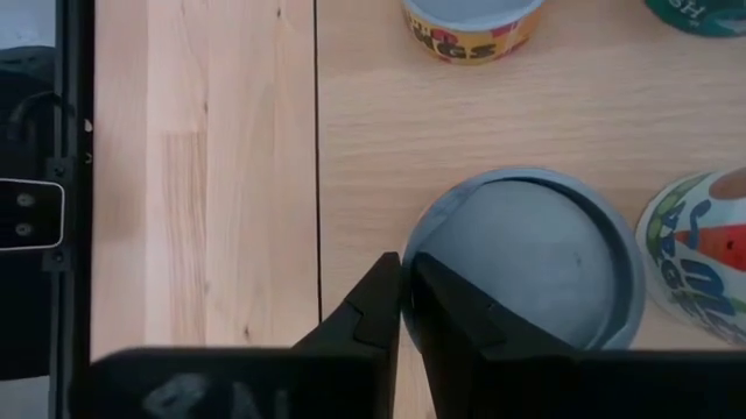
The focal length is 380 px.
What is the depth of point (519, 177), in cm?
10.9
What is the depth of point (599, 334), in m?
0.103
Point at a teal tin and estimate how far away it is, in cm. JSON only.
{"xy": [708, 18], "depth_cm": 13.9}
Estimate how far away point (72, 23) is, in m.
0.266
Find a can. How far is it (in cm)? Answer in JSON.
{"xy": [470, 30], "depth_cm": 13.6}
